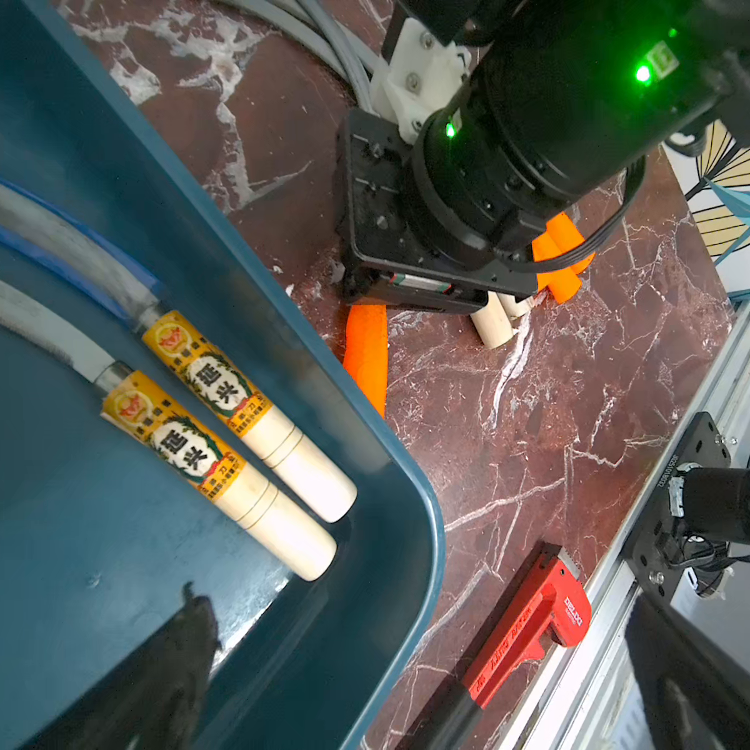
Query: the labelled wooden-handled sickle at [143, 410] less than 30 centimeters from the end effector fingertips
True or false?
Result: True.
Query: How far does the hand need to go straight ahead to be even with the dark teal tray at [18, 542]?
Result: 6.3 centimeters.
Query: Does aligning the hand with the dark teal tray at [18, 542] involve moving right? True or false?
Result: False.
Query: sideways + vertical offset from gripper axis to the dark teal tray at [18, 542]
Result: 16.7 centimeters to the left, 4.8 centimeters down.
